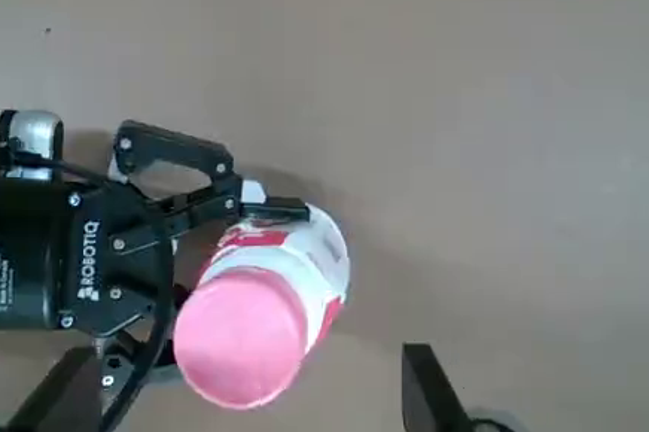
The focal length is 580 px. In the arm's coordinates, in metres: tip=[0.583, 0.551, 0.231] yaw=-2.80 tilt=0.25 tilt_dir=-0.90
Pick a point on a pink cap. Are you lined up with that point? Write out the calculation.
Pink cap: at (240, 340)
Going straight down, the gripper lands at: (268, 332)
Error right in the picture ≈ -0.009 m
Error up in the picture ≈ -0.002 m
Picture right, in the arm's axes = (cos(yaw), sin(yaw)) = (cos(-2.80), sin(-2.80)) = (-0.942, -0.335)
Picture up, in the arm's axes = (-sin(yaw), cos(yaw)) = (0.335, -0.942)
Move = error right × picture right + error up × picture up = -0.009 × (-0.942, -0.335) + (-0.002) × (0.335, -0.942) = (0.008, 0.005) m
Target = tip + move = (0.583, 0.551) + (0.008, 0.005) = (0.591, 0.556) m
Distance to move = √(0.008² + 0.005²) = 0.009 m
Lined up (within 0.02 m)? 0.009 < 0.02, so yes
